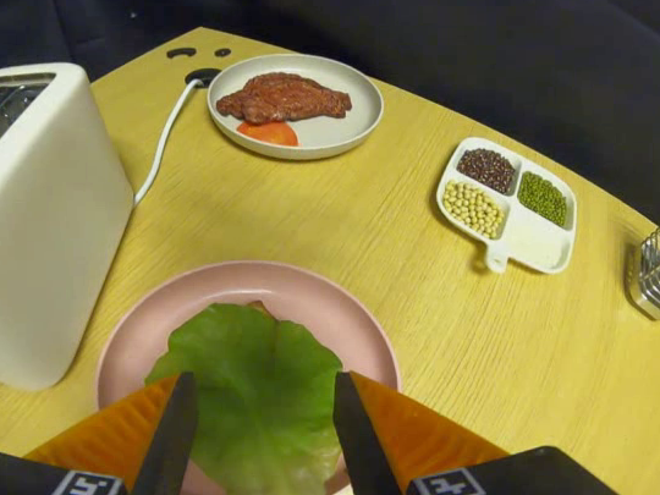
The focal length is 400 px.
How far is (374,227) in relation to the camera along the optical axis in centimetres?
35.2

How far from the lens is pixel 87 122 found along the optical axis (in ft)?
0.711

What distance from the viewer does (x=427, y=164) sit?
41.6cm

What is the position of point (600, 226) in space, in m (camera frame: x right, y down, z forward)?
(0.330, -0.023, 0.404)

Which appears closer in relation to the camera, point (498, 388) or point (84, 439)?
point (84, 439)

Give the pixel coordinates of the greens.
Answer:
(262, 395)

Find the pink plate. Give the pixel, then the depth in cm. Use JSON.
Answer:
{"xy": [139, 336], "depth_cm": 23.7}

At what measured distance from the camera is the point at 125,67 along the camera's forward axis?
1.576ft

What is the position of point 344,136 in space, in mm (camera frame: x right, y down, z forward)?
(17, -137, 417)

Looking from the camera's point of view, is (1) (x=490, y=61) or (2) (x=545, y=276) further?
(1) (x=490, y=61)

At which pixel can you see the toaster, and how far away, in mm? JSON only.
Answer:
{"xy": [5, 236], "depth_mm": 158}

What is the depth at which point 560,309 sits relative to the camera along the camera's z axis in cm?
32.8

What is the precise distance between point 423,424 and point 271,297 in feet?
0.617

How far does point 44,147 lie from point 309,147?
9.59 inches

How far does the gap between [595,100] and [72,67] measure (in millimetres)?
559

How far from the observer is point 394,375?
252 millimetres

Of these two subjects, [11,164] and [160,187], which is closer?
[11,164]

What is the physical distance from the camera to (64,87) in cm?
18.7

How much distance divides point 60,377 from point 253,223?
0.698 ft

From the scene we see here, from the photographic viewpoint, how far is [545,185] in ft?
1.319
